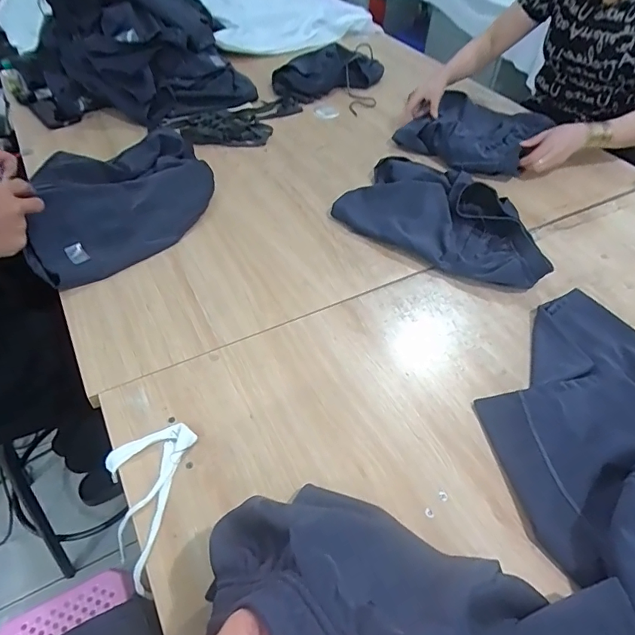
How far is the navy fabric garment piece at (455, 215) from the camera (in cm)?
84.6
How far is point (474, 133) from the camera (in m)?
1.020
